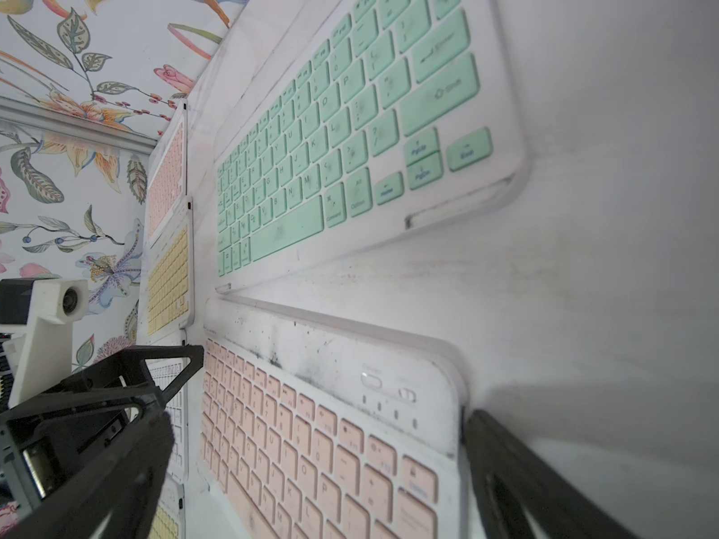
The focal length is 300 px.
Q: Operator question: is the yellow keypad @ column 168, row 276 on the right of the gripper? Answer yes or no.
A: no
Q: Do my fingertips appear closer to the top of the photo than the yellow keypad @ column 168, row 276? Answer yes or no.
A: no
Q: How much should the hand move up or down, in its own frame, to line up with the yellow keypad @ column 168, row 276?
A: 118 millimeters down
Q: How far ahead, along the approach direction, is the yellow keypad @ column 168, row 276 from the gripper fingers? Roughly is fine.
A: 299 millimeters
